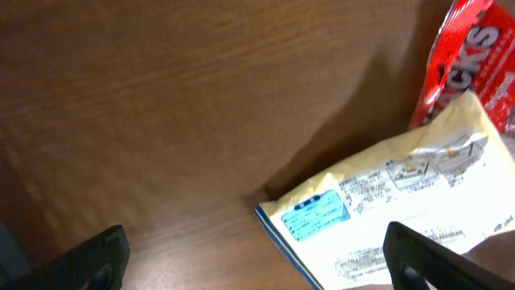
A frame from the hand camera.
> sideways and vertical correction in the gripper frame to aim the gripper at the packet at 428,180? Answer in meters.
Right 0.138 meters; down 0.045 meters
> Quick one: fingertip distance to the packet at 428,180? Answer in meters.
Approx. 0.179 meters
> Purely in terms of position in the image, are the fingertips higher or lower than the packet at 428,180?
Lower
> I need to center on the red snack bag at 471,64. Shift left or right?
Right
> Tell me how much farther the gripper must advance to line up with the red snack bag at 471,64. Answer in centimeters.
Approx. 15.3 centimeters
